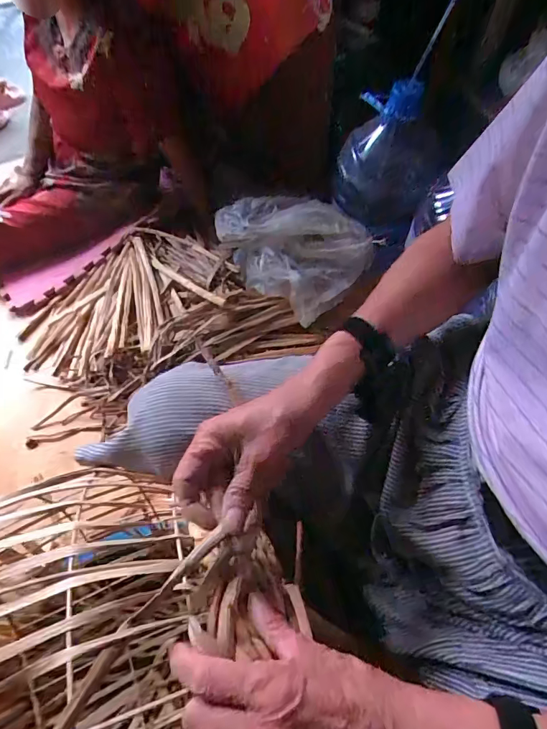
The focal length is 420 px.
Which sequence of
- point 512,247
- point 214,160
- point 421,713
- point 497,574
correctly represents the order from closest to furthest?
point 421,713 → point 512,247 → point 497,574 → point 214,160

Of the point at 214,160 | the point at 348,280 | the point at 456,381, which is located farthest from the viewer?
the point at 214,160

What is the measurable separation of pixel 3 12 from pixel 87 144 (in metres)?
1.430

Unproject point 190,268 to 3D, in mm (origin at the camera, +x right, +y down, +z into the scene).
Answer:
(-209, -241, 1055)

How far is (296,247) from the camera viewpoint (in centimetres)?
100.4

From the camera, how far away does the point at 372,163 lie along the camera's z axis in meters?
0.894

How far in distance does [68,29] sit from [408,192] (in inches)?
31.80

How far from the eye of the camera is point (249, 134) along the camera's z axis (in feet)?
3.418

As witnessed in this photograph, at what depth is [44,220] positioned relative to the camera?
1.075m

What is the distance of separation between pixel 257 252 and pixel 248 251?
2.4 cm

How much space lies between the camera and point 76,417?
93.9 centimetres

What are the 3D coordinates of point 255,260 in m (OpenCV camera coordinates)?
(-0.045, -0.252, 1.019)

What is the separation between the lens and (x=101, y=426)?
93.2cm

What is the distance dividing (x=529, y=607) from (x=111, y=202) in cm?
123.1

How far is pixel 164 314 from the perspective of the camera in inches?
39.77

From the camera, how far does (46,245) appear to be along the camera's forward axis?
3.764 ft

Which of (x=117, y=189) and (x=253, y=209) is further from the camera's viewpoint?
(x=117, y=189)

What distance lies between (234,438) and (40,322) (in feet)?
3.009

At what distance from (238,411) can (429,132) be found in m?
0.785

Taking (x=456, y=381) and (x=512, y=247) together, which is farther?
(x=456, y=381)

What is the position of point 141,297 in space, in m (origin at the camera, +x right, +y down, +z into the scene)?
(-0.320, -0.163, 1.018)

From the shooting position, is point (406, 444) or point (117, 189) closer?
point (406, 444)

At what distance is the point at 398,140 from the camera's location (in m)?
0.856
